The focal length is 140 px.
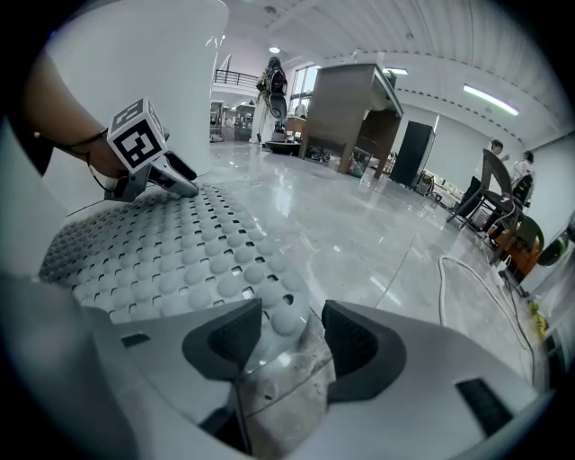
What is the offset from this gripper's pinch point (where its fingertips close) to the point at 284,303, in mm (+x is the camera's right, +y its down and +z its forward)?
(2, 16, 20)

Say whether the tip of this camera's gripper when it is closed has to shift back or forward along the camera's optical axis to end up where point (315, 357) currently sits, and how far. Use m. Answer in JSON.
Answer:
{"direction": "back", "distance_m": 0.023}

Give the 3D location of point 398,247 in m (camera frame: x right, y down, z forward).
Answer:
(0.221, 0.027, 0.232)

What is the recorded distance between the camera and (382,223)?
0.310 m

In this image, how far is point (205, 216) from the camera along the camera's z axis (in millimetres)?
197

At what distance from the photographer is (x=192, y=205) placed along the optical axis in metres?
0.220

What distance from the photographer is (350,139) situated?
2.239ft

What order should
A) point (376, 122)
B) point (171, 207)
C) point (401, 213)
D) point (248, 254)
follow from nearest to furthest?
1. point (248, 254)
2. point (171, 207)
3. point (401, 213)
4. point (376, 122)

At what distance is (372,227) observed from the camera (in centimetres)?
27.7

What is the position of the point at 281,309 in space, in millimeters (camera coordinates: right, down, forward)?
(-7, 71, 117)

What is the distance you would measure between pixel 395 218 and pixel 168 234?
1.808 ft

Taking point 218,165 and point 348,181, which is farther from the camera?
point 348,181

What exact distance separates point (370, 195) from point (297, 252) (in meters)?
0.521

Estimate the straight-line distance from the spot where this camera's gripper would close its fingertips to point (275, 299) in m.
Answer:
0.022

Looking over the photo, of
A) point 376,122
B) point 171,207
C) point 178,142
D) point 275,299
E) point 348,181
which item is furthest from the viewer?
point 376,122

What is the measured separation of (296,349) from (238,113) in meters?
3.704

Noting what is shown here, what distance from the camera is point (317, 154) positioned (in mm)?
1222

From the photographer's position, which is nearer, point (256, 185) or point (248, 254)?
point (248, 254)

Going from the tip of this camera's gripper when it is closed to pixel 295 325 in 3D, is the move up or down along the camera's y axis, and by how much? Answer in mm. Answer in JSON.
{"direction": "down", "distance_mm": 23}

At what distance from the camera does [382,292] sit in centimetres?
14.1

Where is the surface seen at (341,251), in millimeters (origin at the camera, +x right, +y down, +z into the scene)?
(78, 25, 193)

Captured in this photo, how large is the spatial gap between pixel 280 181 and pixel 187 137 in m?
0.306

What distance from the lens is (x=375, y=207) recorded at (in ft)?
1.307

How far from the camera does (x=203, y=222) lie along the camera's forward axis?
0.609 feet

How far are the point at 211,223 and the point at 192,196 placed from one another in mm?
122

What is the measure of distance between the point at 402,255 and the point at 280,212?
246mm
